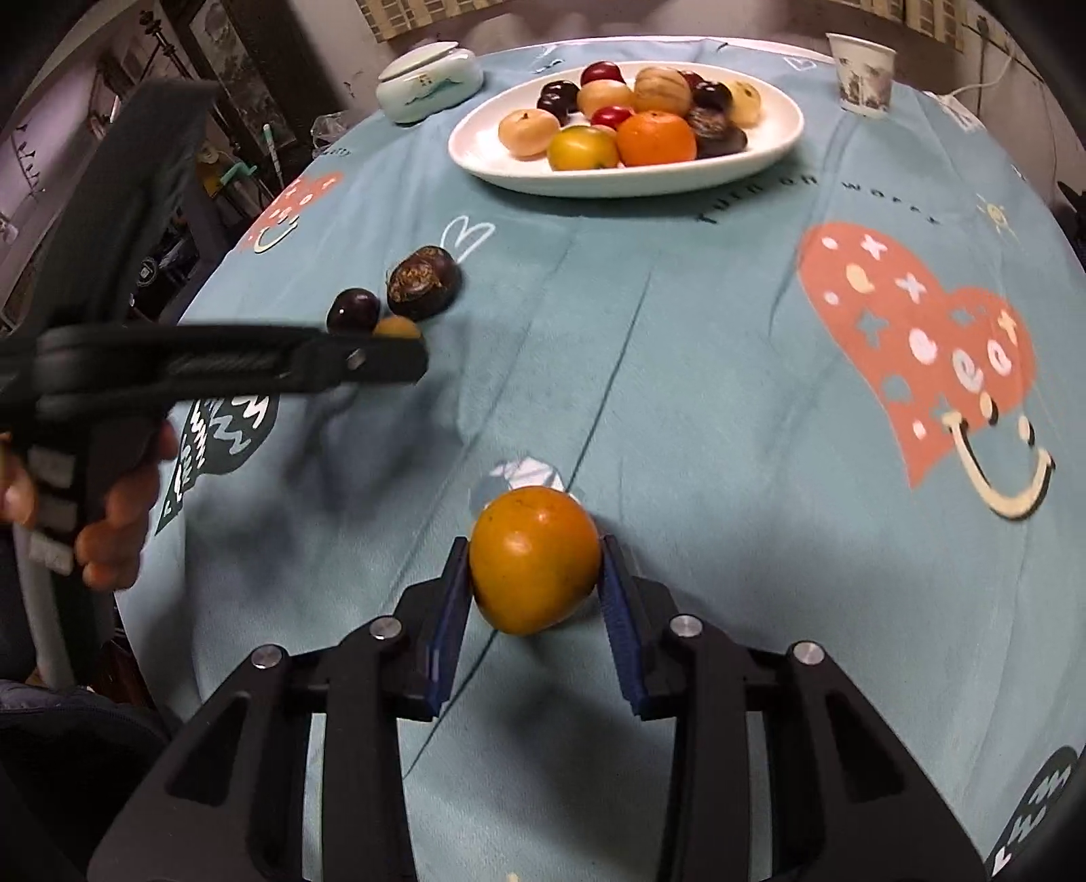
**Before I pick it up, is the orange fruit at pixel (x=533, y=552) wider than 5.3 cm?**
No

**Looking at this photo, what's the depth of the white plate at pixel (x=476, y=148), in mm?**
Around 251 mm.

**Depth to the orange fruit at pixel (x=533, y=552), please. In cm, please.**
Around 10.2 cm.

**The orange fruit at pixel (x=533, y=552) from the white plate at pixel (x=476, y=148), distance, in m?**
~0.291 m

